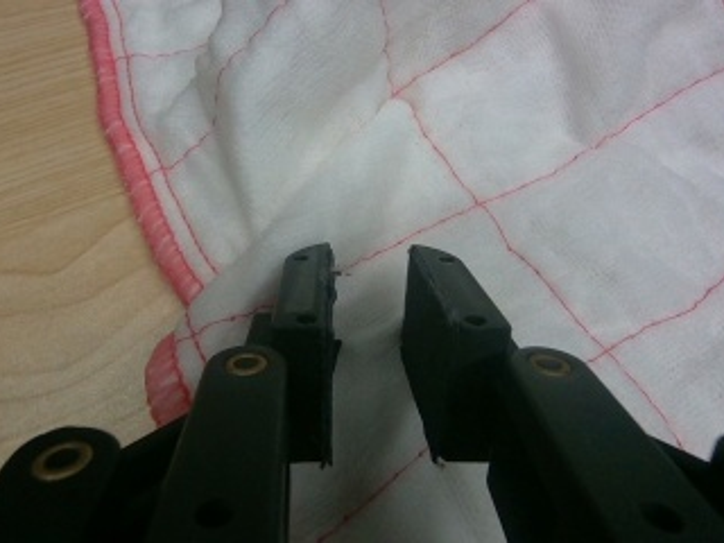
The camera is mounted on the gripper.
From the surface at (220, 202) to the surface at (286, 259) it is 2.8 cm.
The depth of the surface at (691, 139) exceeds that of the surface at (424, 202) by 2.8 cm.
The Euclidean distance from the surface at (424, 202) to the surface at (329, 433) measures 6.0 cm.
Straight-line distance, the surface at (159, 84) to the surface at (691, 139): 15.4 cm.
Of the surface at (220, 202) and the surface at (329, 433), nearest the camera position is the surface at (329, 433).
